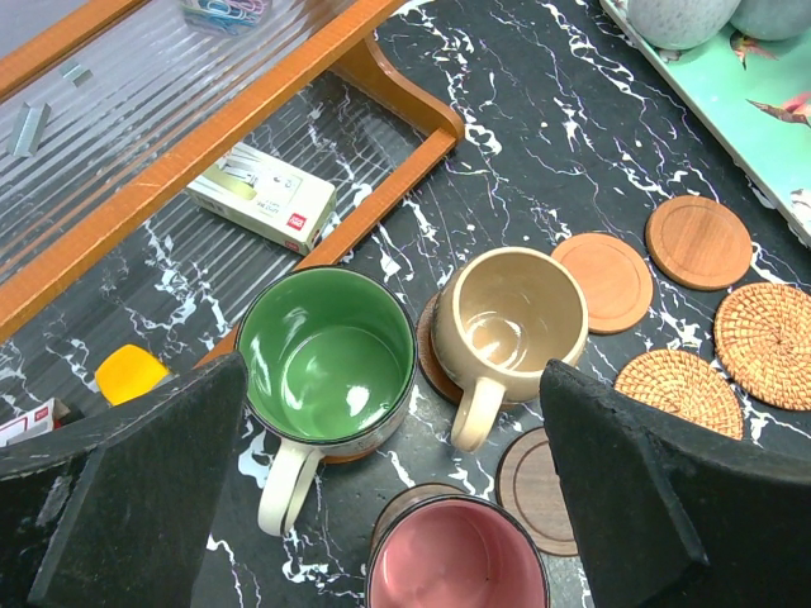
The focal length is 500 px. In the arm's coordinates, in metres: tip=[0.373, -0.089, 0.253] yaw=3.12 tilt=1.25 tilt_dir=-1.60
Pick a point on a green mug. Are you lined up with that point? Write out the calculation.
Green mug: at (325, 338)
Where the gripper would land if lowered vertically: (385, 429)
Error right in the picture ≈ -0.045 m
Error up in the picture ≈ 0.077 m
Picture right, in the arm's axes = (cos(yaw), sin(yaw)) = (cos(3.12), sin(3.12)) = (-1.000, 0.022)
Picture up, in the arm's axes = (-sin(yaw), cos(yaw)) = (-0.022, -1.000)
Move = error right × picture right + error up × picture up = -0.045 × (-1.000, 0.022) + 0.077 × (-0.022, -1.000) = (0.043, -0.078) m
Goal = tip + move = (0.373, -0.089) + (0.043, -0.078) = (0.416, -0.167) m
Distance to move = √(0.043² + (-0.078)²) = 0.089 m
Lined up (within 0.02 m)? 0.089 ≥ 0.02, so no
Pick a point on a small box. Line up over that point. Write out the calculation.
Small box: at (274, 199)
Where the gripper would land if lowered vertically: (385, 429)
Error right in the picture ≈ -0.090 m
Error up in the picture ≈ 0.187 m
Picture right, in the arm's axes = (cos(yaw), sin(yaw)) = (cos(3.12), sin(3.12)) = (-1.000, 0.022)
Picture up, in the arm's axes = (-sin(yaw), cos(yaw)) = (-0.022, -1.000)
Move = error right × picture right + error up × picture up = -0.090 × (-1.000, 0.022) + 0.187 × (-0.022, -1.000) = (0.086, -0.189) m
Goal = tip + move = (0.373, -0.089) + (0.086, -0.189) = (0.459, -0.278) m
Distance to move = √(0.086² + (-0.189)²) = 0.208 m
Lined up before the move (within 0.02 m)? 0.208 ≥ 0.02, so no
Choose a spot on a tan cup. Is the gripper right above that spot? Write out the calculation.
Tan cup: at (511, 313)
Where the gripper would land if lowered vertically: (385, 429)
Error right in the picture ≈ 0.098 m
Error up in the picture ≈ 0.102 m
Picture right, in the arm's axes = (cos(yaw), sin(yaw)) = (cos(3.12), sin(3.12)) = (-1.000, 0.022)
Picture up, in the arm's axes = (-sin(yaw), cos(yaw)) = (-0.022, -1.000)
Move = error right × picture right + error up × picture up = 0.098 × (-1.000, 0.022) + 0.102 × (-0.022, -1.000) = (-0.100, -0.100) m
Goal = tip + move = (0.373, -0.089) + (-0.100, -0.100) = (0.273, -0.189) m
Distance to move = √((-0.100)² + (-0.100)²) = 0.141 m
Lined up (within 0.02 m)? 0.141 ≥ 0.02, so no
